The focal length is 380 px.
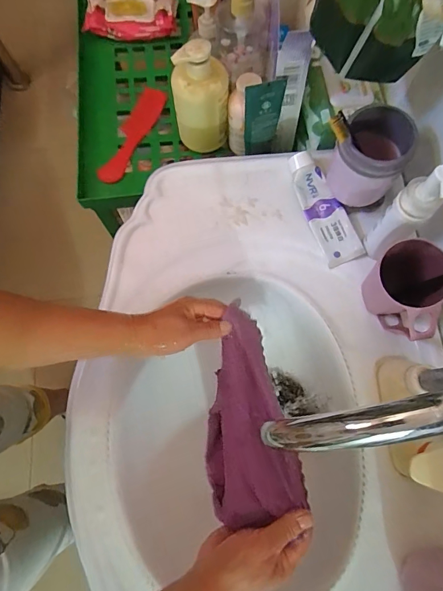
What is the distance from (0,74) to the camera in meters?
1.475

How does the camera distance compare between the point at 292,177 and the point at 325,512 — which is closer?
the point at 325,512

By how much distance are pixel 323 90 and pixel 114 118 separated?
38.9 cm

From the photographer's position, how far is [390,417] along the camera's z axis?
0.673 feet

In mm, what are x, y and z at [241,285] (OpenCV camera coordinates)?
(29, -15, 553)

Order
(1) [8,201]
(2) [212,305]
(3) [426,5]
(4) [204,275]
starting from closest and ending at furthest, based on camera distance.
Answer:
(3) [426,5] → (2) [212,305] → (4) [204,275] → (1) [8,201]

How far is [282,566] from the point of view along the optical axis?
34.6cm

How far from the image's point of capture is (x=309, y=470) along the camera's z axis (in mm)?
480

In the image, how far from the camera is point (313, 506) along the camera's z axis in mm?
464

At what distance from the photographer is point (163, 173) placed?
1.837ft

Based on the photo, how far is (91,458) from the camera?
0.472 metres

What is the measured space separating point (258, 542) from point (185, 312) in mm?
232

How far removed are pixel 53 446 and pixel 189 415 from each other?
672 millimetres

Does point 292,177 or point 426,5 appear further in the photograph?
point 292,177

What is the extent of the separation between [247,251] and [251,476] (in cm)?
29.0

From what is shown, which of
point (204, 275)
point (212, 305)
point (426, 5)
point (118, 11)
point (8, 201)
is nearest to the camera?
point (426, 5)

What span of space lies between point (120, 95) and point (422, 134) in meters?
0.549

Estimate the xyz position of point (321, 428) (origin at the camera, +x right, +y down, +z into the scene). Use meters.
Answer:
(0.059, 0.079, 0.225)

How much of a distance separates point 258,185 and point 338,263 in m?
0.160

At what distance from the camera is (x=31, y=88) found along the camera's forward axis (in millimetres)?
1524

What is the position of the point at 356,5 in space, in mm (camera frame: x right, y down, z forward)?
(127, -274, 357)

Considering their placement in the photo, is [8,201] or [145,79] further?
[8,201]

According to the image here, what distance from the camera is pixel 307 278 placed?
1.733ft
